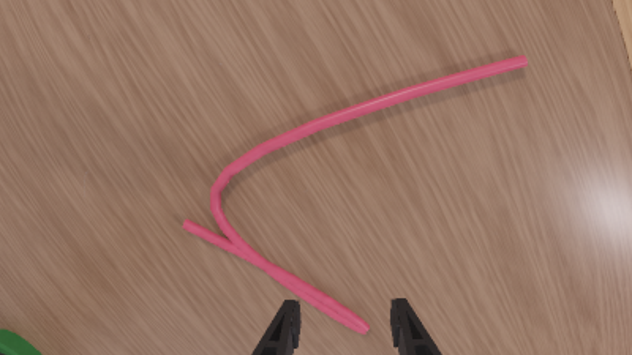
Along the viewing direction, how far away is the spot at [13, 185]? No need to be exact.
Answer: ~22 cm.
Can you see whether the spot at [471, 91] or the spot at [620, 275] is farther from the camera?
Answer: The spot at [620, 275].
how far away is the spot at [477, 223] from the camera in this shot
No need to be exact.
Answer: ~21 cm.
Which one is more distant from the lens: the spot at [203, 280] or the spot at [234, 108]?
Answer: The spot at [203, 280].
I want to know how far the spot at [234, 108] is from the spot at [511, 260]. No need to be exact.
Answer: ~18 cm.
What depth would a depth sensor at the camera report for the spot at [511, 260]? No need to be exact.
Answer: ~22 cm.
